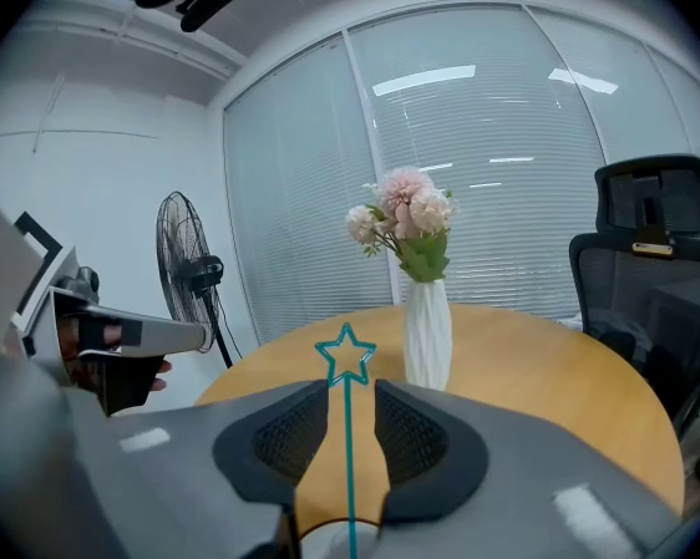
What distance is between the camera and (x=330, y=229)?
951 mm

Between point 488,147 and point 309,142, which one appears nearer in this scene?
point 488,147

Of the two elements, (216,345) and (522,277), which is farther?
(216,345)

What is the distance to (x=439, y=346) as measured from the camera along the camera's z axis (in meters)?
0.232

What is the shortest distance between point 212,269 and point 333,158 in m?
0.825

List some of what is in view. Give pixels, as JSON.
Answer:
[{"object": "thin teal star stick", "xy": [348, 468]}]

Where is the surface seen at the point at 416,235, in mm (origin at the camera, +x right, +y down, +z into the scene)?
(74, -49, 202)

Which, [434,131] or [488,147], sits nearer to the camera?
[488,147]

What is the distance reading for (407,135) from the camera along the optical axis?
70.9 centimetres

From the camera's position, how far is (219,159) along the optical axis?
1.177 meters

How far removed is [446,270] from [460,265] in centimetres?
6.2

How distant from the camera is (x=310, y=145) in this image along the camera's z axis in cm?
90.0

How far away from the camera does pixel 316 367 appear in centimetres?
44.0

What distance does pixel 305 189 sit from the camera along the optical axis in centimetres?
96.3

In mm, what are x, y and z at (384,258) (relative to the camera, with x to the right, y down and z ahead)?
(160, -99, 870)

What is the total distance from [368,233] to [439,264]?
0.095 metres

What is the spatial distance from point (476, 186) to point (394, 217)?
0.722 meters

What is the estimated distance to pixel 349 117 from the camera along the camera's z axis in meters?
0.790
